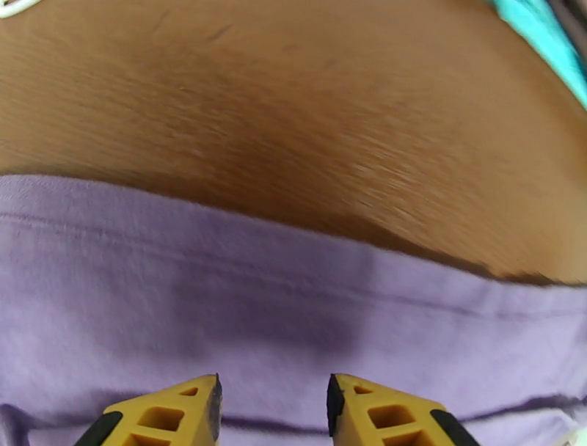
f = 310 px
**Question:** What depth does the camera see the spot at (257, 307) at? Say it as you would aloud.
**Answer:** four inches

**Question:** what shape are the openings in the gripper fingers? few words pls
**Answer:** Roughly rectangular, rounded corners

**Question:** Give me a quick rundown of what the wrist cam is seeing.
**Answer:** Two yellow gripper fingers with black tips are at the bottom, over a purple cloth with a stitched hem. The cloth lies on a brown wood-grain surface. Something turquoise pokes in at the top right next to a dark item, and part of a white curved object shows at the top left.

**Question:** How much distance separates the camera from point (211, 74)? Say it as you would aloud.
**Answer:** four inches

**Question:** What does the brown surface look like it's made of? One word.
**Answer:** Wood

